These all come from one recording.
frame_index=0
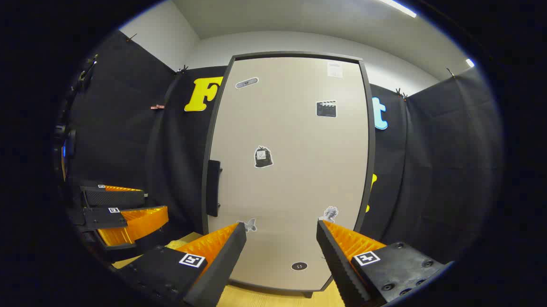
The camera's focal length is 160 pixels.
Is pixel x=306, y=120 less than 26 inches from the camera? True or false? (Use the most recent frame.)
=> true
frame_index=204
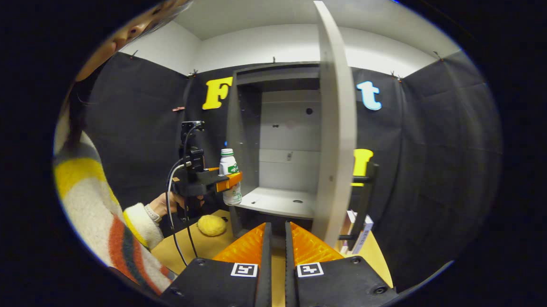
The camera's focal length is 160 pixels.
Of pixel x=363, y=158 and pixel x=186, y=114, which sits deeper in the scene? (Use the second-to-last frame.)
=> pixel x=186, y=114
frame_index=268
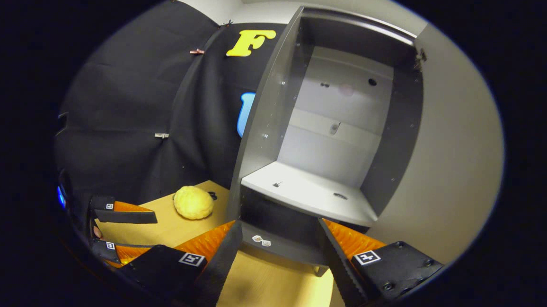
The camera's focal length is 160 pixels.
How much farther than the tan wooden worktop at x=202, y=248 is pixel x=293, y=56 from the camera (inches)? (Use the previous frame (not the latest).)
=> about 12.0 inches
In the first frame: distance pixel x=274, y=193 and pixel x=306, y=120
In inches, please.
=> about 7.4 inches
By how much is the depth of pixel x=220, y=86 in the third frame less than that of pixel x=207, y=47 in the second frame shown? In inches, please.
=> 15.4 inches
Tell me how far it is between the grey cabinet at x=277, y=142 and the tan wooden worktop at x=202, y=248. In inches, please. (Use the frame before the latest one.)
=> about 35.0 inches
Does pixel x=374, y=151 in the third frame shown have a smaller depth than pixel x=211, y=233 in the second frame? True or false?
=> true
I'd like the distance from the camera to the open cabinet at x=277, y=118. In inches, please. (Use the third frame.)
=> about 17.8 inches
